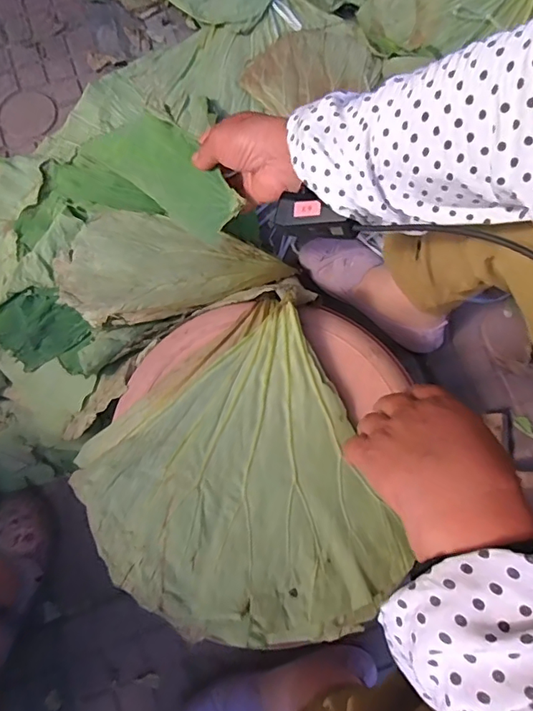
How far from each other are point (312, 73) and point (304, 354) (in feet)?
1.905

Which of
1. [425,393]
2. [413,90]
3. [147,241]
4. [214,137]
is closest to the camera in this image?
[413,90]

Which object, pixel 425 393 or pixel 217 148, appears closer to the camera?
pixel 425 393

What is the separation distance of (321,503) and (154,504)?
0.176 meters

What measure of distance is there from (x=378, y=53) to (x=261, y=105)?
0.733 ft

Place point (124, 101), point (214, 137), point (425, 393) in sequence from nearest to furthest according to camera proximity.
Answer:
point (425, 393) → point (214, 137) → point (124, 101)

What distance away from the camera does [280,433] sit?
20.88 inches

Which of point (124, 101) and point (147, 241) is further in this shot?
point (124, 101)

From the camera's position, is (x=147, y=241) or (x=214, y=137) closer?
(x=214, y=137)

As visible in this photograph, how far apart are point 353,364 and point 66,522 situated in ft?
1.544

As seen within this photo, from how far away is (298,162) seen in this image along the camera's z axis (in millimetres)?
397

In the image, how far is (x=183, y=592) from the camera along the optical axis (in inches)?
19.23

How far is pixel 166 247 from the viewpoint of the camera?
2.309ft

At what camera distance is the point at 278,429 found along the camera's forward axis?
531 millimetres

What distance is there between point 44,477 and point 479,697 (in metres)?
0.644

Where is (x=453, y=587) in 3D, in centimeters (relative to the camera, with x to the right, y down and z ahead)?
(8.8, 11.0, 23.2)

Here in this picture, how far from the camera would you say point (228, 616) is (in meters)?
0.476

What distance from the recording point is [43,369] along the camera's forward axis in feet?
2.188

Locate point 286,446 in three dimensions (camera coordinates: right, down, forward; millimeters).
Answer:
(22, 99, 527)

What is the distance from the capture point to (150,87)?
34.39 inches

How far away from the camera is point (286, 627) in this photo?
489mm

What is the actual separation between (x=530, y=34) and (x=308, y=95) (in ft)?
2.060

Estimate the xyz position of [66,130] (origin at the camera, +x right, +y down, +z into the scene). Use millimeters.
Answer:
(-338, -381, 834)
